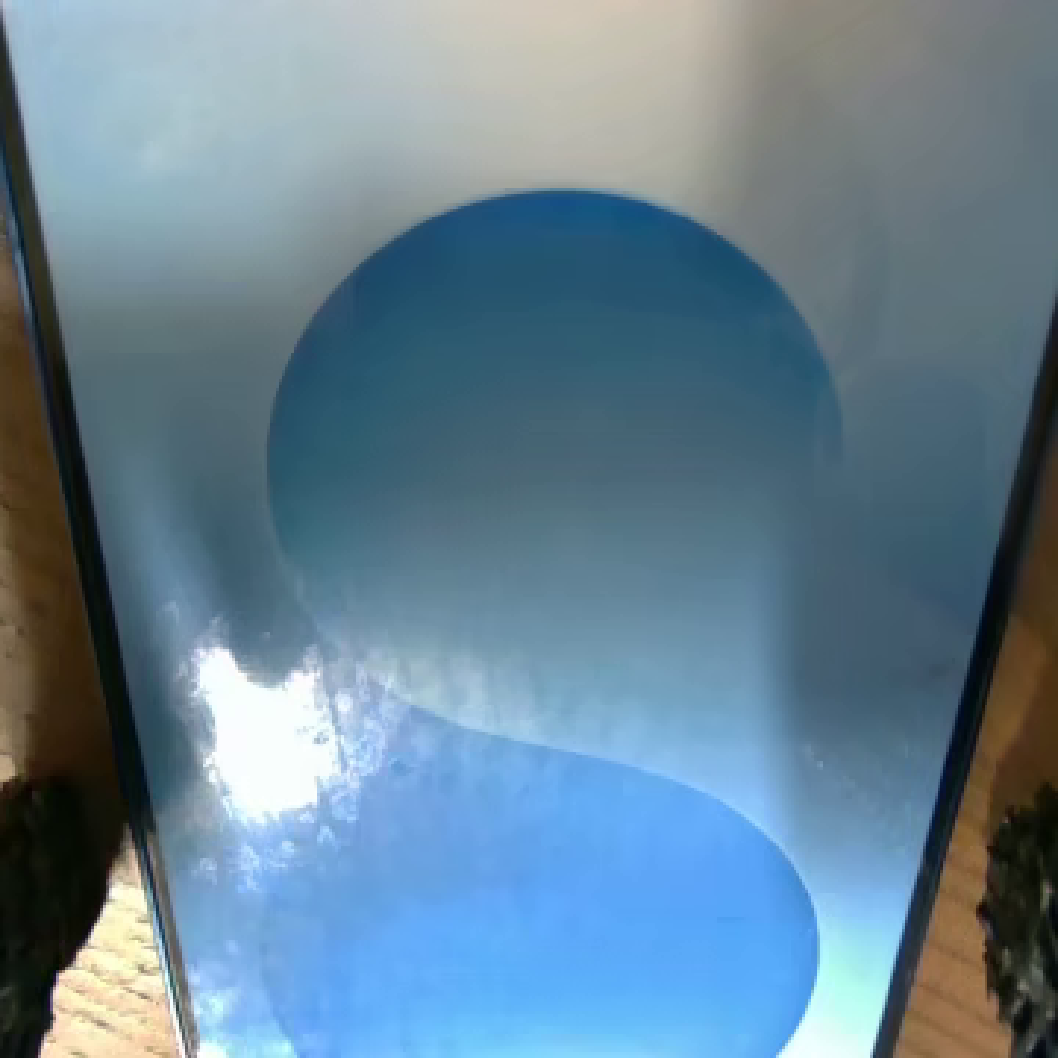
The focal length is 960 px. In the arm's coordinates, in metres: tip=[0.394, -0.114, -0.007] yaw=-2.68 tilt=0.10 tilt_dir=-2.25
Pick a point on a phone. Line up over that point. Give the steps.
Phone: pixel (559, 295)
Going straight down, the gripper lands at: (525, 868)
Gap right in the picture ≈ 0.002 m
Gap up in the picture ≈ 0.057 m
Picture right, in the arm's axes = (cos(yaw), sin(yaw)) = (cos(-2.68), sin(-2.68)) = (-0.895, -0.445)
Picture up, in the arm's axes = (-sin(yaw), cos(yaw)) = (0.445, -0.895)
Move = gap right · picture right + gap up · picture up = 0.002 · (-0.895, -0.445) + 0.057 · (0.445, -0.895) = (0.024, -0.052) m
Goal = tip + move = (0.394, -0.114) + (0.024, -0.052) = (0.418, -0.166) m
Length of the move = √(0.024² + (-0.052)²) = 0.057 m
Already lined up (within 0.02 m)? 0.057 ≥ 0.02, so no
